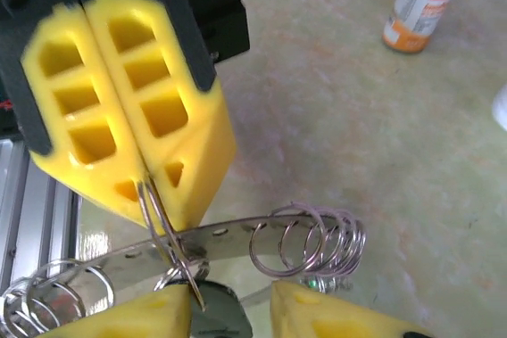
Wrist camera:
Q1. How far off are the gripper fingertips from the dark flat key at pixel [223, 319], in inches? A rough figure will do. Return JSON.
A1. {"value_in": 1}

